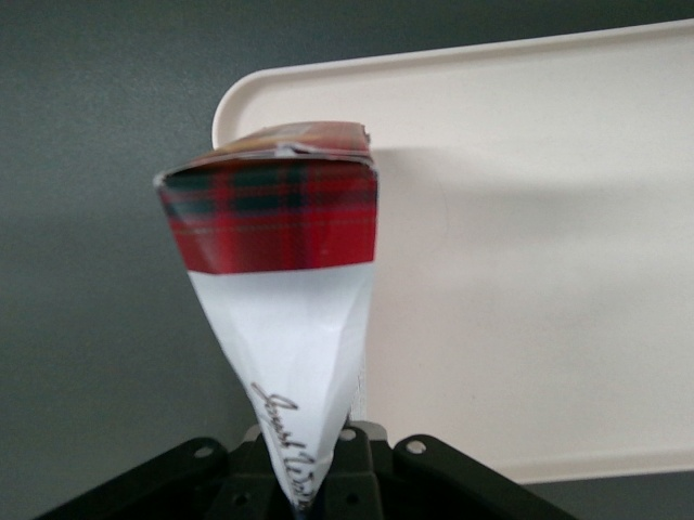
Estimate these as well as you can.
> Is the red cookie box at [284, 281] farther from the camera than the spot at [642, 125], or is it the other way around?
the spot at [642, 125]
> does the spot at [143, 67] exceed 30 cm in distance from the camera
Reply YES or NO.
NO
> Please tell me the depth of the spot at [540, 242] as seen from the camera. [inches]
9.7 in
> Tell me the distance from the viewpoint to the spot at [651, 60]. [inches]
8.8 in
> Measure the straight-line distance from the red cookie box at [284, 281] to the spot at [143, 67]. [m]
0.208 m
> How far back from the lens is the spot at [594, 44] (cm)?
22.1 cm
